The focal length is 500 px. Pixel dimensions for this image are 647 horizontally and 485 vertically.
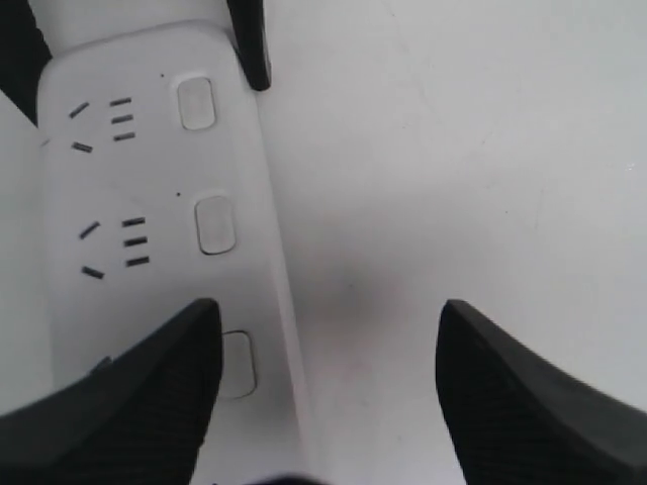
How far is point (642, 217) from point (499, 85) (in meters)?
0.066

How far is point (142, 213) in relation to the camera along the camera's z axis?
15.7 centimetres

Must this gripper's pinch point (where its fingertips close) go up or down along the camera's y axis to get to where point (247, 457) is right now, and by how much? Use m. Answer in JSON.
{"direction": "down", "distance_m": 0.032}

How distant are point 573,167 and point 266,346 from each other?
0.396 ft

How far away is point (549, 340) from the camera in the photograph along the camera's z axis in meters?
0.162

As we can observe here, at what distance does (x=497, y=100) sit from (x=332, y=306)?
0.314 ft

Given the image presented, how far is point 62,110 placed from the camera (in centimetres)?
16.7

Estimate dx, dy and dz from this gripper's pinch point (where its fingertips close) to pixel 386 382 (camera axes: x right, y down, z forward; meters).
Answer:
(0.020, 0.019, 0.044)

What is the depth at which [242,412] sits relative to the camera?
14.2 cm

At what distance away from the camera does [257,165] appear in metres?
0.165

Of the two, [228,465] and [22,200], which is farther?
[22,200]

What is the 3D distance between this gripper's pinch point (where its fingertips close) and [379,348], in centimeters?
5.1

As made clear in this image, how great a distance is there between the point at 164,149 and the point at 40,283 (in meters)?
0.073

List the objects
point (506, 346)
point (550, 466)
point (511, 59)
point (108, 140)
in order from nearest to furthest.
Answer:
point (550, 466), point (506, 346), point (108, 140), point (511, 59)

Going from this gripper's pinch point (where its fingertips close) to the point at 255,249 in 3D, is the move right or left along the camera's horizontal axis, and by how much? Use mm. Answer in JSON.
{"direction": "left", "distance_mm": 22}

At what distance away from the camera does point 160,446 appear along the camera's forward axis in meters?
0.082

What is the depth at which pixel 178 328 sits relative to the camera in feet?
0.323

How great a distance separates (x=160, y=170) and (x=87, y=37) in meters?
0.087

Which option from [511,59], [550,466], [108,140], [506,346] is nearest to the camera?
[550,466]

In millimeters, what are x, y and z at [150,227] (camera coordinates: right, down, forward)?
(-54, 2, 156)

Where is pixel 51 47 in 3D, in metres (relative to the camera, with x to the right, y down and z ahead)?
(-0.112, -0.072, 0.207)

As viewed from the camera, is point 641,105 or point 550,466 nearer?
point 550,466

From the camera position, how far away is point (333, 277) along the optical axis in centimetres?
17.4

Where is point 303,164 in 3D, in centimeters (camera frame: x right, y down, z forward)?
(-0.7, -2.1, 18.4)

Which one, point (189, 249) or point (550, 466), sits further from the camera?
point (189, 249)

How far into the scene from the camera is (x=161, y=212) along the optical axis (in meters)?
0.157

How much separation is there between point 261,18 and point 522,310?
12.8 centimetres
